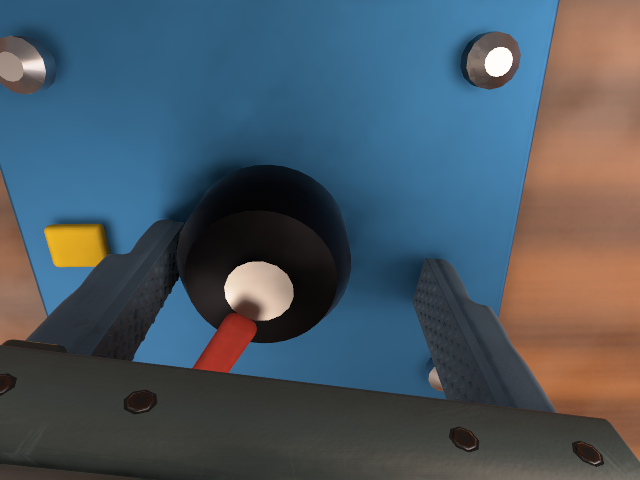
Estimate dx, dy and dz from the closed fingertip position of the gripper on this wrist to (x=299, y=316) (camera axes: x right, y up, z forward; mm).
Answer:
(0, -15, -27)

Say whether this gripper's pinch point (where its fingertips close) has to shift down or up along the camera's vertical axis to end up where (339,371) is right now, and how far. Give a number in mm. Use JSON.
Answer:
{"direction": "down", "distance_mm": 47}

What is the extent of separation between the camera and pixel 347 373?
0.614 feet

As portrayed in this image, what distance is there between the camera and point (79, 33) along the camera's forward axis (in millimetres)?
132

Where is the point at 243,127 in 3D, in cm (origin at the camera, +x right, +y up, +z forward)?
(-2.5, 3.7, 14.4)

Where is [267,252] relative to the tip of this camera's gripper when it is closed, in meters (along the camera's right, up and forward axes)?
(-0.009, 0.005, -0.037)

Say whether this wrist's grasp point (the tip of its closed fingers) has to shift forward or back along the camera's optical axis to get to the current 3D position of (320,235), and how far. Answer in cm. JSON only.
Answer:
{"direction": "back", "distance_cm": 3.5}

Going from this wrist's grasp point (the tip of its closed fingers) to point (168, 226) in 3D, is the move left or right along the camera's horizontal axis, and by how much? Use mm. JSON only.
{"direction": "left", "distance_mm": 45}

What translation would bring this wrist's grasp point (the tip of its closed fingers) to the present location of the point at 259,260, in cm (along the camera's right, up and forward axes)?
(-1.1, 0.3, -3.7)

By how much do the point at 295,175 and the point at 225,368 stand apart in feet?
0.209

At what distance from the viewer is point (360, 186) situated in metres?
0.153

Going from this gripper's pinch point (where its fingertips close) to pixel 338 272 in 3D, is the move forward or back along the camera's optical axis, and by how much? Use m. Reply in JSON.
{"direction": "back", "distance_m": 0.030}

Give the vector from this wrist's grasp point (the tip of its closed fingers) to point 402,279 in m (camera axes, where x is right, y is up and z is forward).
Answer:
(0.038, -0.006, 0.005)

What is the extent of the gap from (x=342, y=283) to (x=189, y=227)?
0.164 ft

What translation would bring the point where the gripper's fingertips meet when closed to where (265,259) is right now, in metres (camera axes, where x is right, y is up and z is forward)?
(-0.009, 0.003, -0.037)

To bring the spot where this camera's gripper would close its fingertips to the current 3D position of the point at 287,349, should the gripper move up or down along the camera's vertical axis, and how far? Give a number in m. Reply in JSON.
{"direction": "down", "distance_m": 0.036}

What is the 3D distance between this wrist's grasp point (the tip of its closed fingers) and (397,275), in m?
0.036

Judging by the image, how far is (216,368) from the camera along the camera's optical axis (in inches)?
5.09

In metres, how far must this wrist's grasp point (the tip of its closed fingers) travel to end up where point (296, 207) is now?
0.040

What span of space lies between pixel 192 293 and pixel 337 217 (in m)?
0.050
